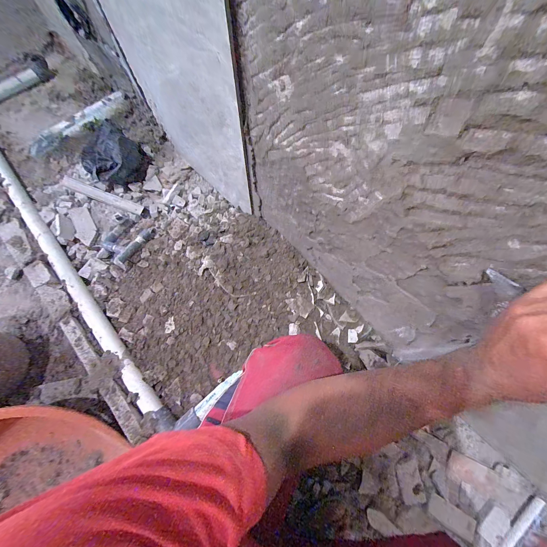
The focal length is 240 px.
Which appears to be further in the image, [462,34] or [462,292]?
[462,292]

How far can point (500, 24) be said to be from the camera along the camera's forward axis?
17.8cm

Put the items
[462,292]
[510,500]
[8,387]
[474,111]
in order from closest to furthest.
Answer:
1. [474,111]
2. [462,292]
3. [510,500]
4. [8,387]

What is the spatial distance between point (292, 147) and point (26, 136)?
1254 mm

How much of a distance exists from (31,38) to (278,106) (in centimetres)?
159.2

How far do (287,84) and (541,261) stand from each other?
15.76 inches

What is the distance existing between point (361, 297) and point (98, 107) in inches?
50.20

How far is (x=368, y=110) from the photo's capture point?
293mm

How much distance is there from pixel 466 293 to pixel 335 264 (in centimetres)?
28.1

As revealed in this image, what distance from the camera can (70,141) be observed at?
0.965 meters

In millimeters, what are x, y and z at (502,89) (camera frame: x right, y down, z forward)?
(192, -154, 198)

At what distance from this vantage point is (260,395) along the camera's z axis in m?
0.337

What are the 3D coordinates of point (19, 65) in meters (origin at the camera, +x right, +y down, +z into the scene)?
(-1.183, -0.972, 1.103)

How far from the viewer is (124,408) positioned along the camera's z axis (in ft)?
2.038

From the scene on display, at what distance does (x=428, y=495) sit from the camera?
23.82 inches

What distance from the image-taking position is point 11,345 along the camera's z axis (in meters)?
0.683

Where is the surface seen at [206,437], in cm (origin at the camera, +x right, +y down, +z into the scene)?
(-6.4, 15.8, 22.7)

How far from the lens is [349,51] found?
266 mm

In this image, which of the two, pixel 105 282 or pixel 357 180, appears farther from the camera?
pixel 105 282

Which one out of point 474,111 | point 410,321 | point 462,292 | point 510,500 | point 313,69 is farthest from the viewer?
point 510,500

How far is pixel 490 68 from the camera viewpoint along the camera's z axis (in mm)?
196

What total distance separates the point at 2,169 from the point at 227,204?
952 mm

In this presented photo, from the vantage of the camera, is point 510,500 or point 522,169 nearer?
point 522,169
